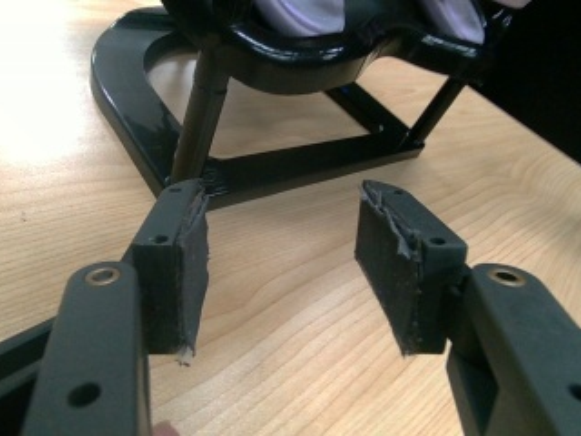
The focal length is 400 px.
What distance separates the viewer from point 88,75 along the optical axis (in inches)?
10.84

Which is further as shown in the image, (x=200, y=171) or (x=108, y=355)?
(x=200, y=171)

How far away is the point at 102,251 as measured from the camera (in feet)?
0.61

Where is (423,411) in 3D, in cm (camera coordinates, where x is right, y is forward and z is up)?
(6.5, 19.7, -9.4)

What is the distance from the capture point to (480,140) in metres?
0.48

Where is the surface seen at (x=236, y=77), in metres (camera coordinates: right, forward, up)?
(-0.023, 0.166, 0.060)

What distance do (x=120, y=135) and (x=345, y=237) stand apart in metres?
0.16

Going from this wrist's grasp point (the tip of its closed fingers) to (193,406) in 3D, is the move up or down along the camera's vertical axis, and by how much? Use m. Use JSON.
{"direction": "down", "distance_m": 0.074}

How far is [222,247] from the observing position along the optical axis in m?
0.22

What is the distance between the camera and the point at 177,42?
34.6cm

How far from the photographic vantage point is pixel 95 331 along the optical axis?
58 millimetres

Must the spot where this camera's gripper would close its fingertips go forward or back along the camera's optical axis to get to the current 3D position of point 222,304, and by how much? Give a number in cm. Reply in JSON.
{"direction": "forward", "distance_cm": 8.0}

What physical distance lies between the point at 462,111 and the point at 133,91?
1.383 ft

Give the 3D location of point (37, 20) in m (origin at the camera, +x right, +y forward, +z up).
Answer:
(-0.205, 0.300, 0.160)

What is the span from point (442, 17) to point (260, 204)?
0.17m

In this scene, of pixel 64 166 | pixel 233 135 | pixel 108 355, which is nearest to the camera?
pixel 108 355

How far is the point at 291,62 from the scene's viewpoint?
16.7 cm

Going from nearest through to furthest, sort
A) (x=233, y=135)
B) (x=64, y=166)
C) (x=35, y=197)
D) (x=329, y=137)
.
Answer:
(x=35, y=197) → (x=64, y=166) → (x=233, y=135) → (x=329, y=137)

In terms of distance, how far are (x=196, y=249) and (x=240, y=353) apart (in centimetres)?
10.3

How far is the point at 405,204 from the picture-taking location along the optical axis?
97 millimetres

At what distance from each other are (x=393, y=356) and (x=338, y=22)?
0.561ft

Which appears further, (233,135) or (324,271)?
(233,135)

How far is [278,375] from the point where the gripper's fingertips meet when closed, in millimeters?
97

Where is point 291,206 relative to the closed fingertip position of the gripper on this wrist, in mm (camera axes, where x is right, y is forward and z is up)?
(0, 151, 10)

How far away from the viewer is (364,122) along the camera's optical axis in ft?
1.26

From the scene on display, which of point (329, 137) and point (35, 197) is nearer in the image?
point (35, 197)

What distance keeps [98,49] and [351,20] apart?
19.2cm
